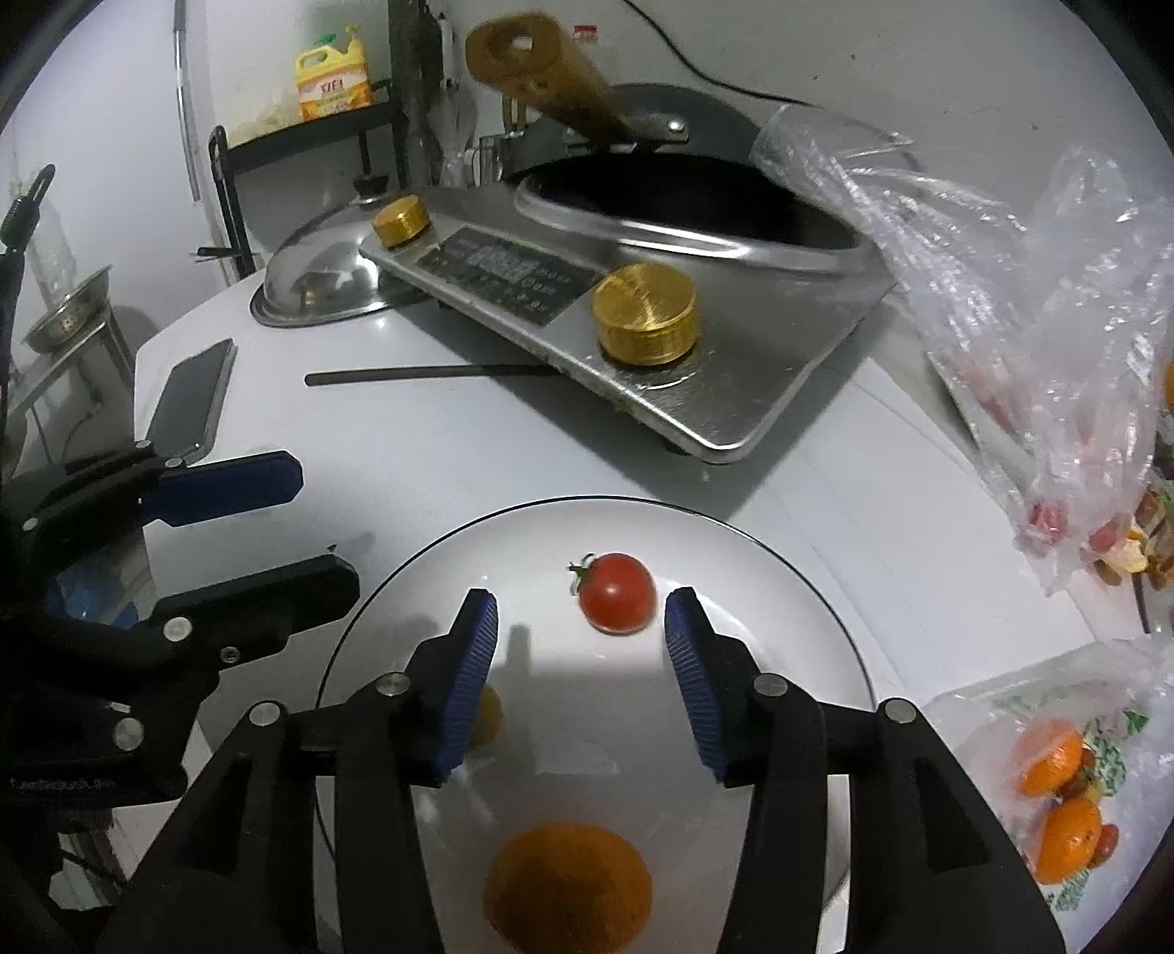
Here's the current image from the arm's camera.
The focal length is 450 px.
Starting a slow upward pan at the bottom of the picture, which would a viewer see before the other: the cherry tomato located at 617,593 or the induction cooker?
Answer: the cherry tomato
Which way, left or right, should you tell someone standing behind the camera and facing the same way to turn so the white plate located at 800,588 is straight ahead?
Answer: right
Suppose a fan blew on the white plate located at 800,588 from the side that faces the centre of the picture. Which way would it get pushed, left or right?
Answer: right
